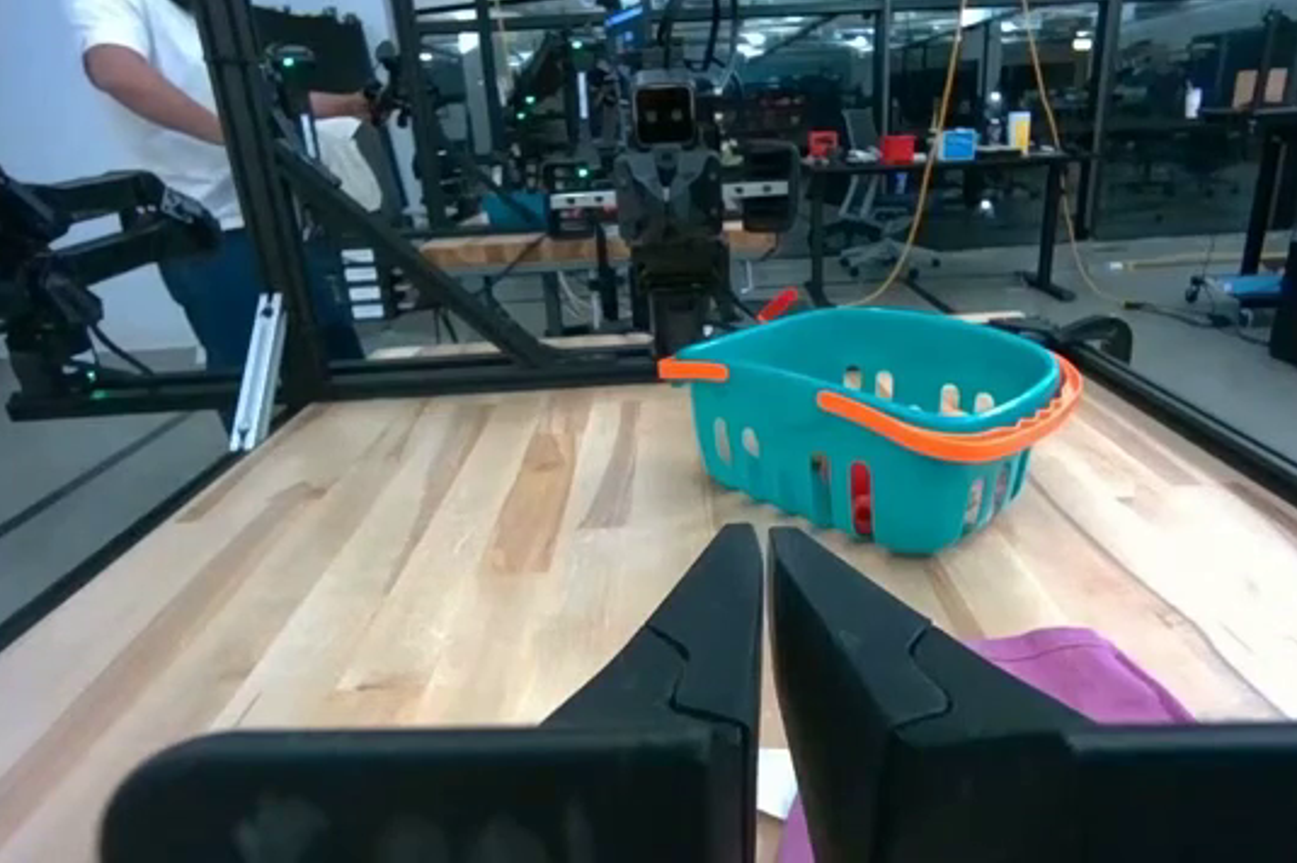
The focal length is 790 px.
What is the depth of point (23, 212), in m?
0.679
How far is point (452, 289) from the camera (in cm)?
71.7
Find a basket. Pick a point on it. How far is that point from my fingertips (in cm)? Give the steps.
Where the fingertips would meet: pixel (788, 557), depth ≈ 10.9 cm
Basket: pixel (873, 410), depth ≈ 40.1 cm
Ahead = object depth - fingertip depth = 40.1 - 10.9 = 29.2 cm
Right of the fingertips ≈ 7.2 cm
Down from the fingertips ≈ -2.5 cm
Total distance = sqrt(ahead^2 + right^2 + down^2) = sqrt(29.2^2 + 7.2^2 + (-2.5)^2) = 30.2 cm
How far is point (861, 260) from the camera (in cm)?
502.1
